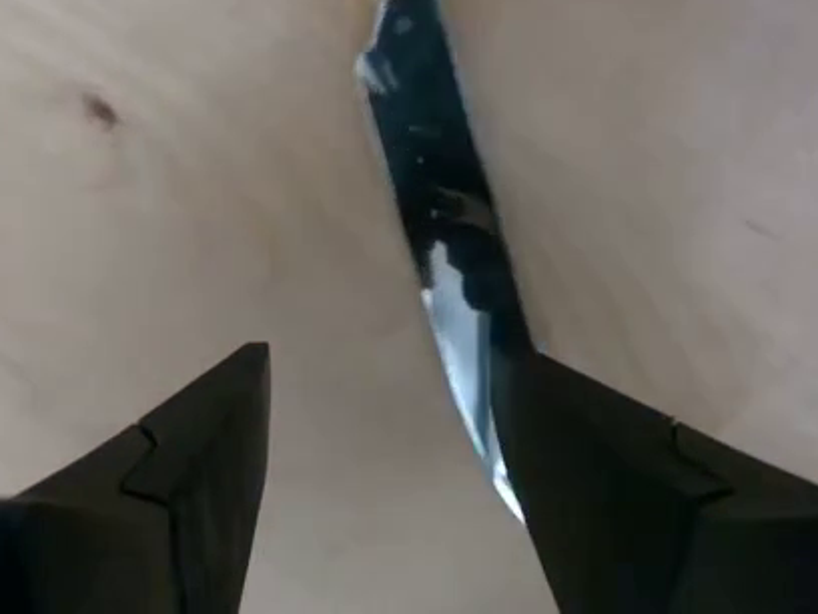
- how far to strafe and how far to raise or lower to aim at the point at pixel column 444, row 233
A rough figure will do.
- right by 12 millimeters; up by 20 millimeters
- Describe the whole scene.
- A shiny metal blade lies on a pale, wood-like surface with a small brown mark at the upper left. Two dark gripper jaws reach in from the bottom corners, and the right one covers part of the blade's edge near its tip.
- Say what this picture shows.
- It shows a close-up of a shiny knife blade on a light surface, with a dark gripper's open jaws in the foreground.
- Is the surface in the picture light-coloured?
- Yes, the surface is a pale colour.
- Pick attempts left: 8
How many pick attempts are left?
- 8 attempts
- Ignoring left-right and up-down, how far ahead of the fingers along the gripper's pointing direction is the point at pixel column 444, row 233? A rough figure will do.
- 12 millimeters
